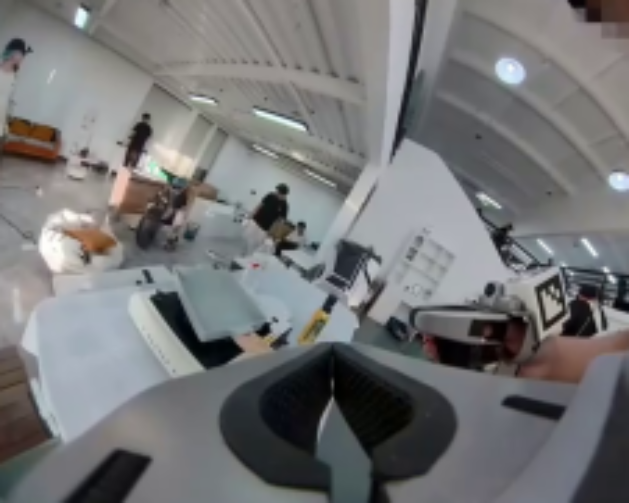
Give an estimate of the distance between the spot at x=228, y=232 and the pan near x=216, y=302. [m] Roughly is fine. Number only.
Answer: 4.2
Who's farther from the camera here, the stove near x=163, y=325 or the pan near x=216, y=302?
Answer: pan
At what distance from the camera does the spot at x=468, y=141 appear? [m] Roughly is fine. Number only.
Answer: 4.5
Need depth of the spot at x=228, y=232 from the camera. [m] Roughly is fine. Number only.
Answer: 4.2
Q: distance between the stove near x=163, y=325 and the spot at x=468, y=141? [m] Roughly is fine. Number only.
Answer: 7.6
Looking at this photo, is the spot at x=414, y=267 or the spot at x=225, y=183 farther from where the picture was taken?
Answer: spot at x=225, y=183
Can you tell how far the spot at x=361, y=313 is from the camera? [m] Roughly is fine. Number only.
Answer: 3.4
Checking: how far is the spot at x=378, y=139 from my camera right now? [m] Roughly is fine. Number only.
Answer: 2.1
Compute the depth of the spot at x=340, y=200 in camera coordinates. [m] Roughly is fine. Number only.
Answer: 5.6
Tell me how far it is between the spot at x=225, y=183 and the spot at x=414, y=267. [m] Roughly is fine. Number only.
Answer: 6.3
